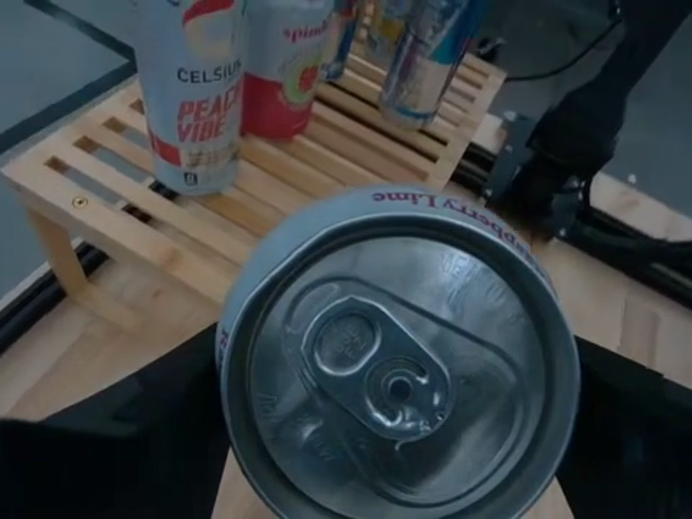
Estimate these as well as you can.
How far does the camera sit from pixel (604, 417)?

It's about 2.9 inches away.

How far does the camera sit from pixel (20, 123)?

It's about 64.2 inches away.

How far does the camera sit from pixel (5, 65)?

It's about 69.5 inches away.

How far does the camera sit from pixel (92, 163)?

It's about 12.5 inches away.

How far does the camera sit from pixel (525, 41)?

It's about 105.5 inches away.

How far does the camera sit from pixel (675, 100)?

It's about 109.8 inches away.

